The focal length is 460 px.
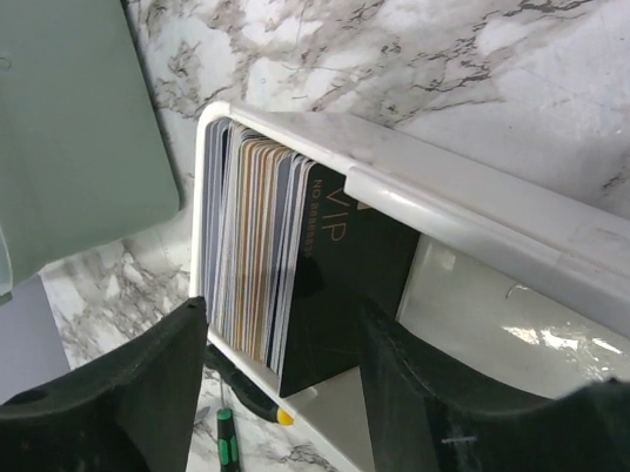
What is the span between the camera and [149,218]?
0.891 ft

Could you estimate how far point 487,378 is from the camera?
8.3 cm

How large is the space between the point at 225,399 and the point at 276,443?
0.176ft

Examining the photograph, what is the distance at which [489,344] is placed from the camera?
0.17 meters

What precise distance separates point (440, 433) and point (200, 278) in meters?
0.13

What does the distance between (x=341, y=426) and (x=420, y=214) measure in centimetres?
8.7

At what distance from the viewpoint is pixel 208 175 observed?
158 mm

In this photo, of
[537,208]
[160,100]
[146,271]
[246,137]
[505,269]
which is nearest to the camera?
[505,269]

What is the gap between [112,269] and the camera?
0.41 metres

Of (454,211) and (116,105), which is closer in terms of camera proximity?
(454,211)

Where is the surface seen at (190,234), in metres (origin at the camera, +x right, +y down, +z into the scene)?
(-0.081, -0.001, 0.299)

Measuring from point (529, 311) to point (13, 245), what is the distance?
21.7cm

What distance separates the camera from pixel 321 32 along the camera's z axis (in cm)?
18.9

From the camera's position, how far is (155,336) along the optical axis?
0.356 feet

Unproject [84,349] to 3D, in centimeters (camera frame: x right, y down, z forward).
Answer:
(-27.8, 13.6, 53.9)

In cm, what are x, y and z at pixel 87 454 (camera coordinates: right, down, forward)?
(-3.3, 3.2, 6.5)

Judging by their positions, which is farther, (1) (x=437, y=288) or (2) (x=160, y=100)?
(2) (x=160, y=100)

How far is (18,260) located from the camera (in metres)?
0.21

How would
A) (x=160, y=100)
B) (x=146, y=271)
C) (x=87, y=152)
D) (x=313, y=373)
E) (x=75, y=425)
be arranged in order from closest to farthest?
(x=75, y=425)
(x=313, y=373)
(x=87, y=152)
(x=160, y=100)
(x=146, y=271)

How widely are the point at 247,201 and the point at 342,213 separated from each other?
3.2 cm

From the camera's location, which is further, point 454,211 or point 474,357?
point 474,357

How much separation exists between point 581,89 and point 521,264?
2.74 inches

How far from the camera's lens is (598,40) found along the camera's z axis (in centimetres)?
12.6
